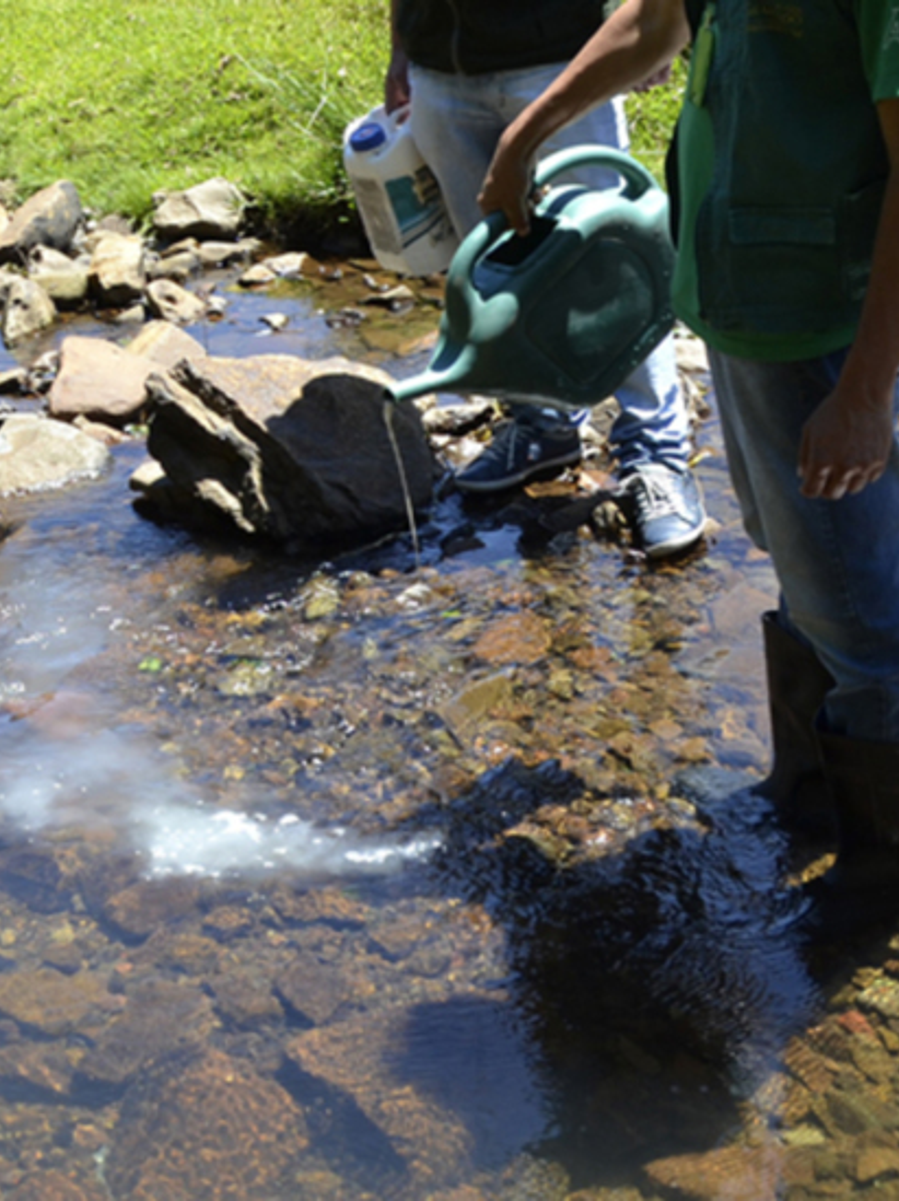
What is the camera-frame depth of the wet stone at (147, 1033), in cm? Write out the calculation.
Opposite edges: (78, 1072), (208, 999)
Physical size parallel to the image plane: about 25.8 cm
Size in the image = sqrt((208 - 78)^2 + (1072 - 999)^2) = 149 px
Focal length: about 1470 px
Depth = focal length * physical size / size in the image = 1470 * 25.8 / 149 = 254.5 cm
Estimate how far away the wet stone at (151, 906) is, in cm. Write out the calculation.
Opposite edges: (109, 927), (196, 882)
Physical size parallel to the image plane: about 19.3 cm
Size in the image = sqrt((196 - 109)^2 + (927 - 882)^2) = 98 px
Depth = focal length * physical size / size in the image = 1470 * 19.3 / 98 = 289.5 cm
